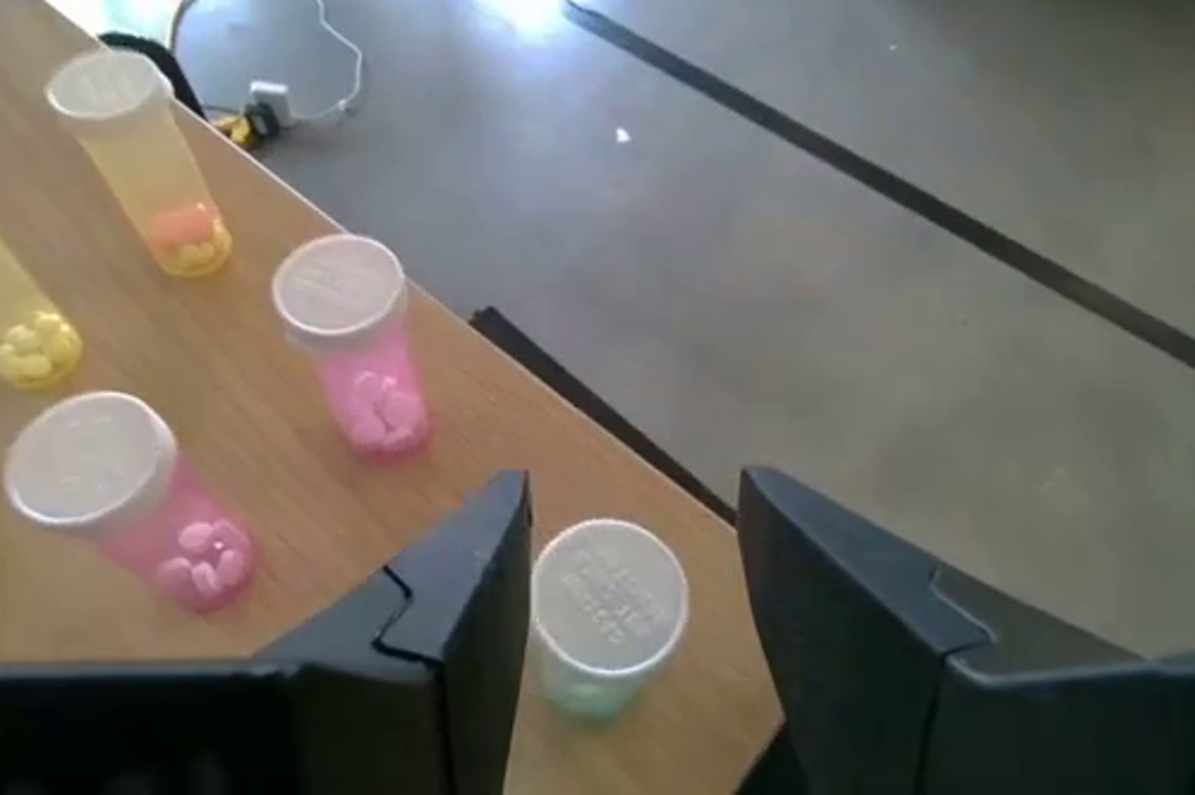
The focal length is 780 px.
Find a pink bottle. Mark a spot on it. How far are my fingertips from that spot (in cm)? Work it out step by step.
Where the fingertips would meet: at (648, 495), depth ≈ 10.9 cm
Pink bottle: at (104, 482), depth ≈ 13.4 cm
Forward = object depth - fingertip depth = 13.4 - 10.9 = 2.5 cm
Right of the fingertips ≈ -9.3 cm
Down from the fingertips ≈ 0.2 cm
Straight-line distance = √(forward² + right² + down²) = √(2.5² + (-9.3)² + 0.2²) = 9.6 cm
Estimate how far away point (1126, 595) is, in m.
1.231
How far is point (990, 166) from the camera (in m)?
1.760
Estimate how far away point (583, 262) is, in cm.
151.8
